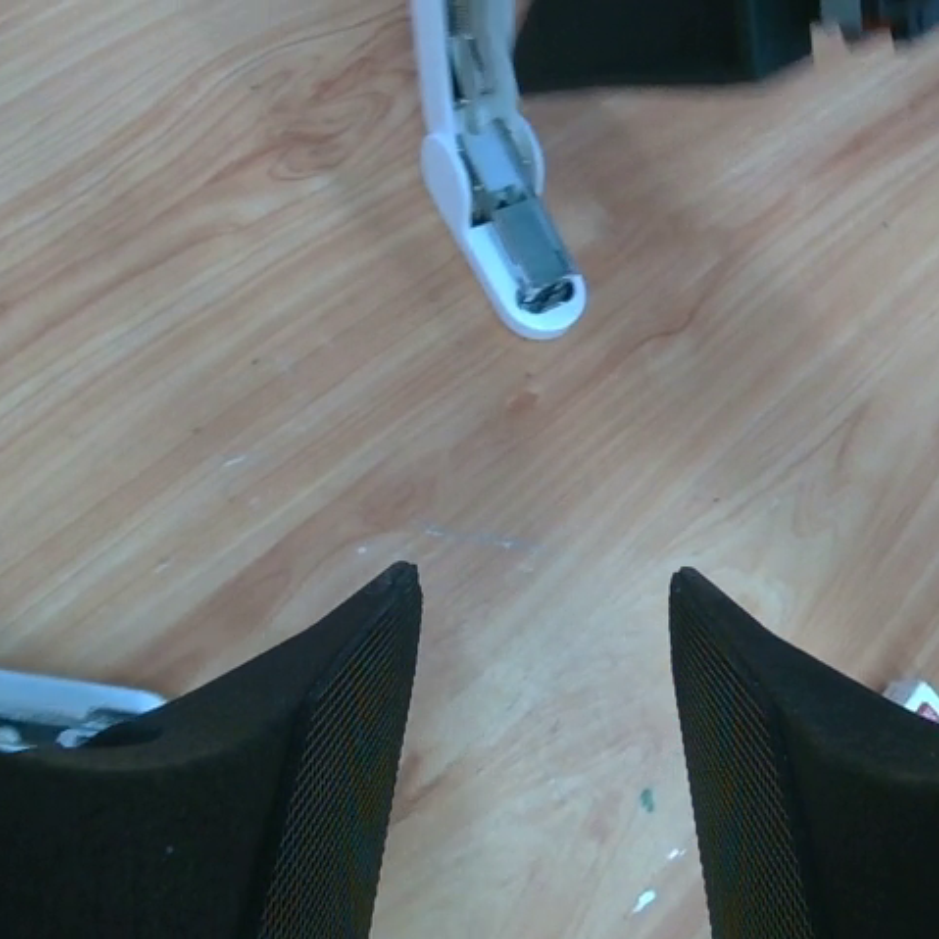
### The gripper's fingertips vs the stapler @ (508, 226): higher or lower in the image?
lower

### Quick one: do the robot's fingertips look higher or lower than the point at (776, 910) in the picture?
higher

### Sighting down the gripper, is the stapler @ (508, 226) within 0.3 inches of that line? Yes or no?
no

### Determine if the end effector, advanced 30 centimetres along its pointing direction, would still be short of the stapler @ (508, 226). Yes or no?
no

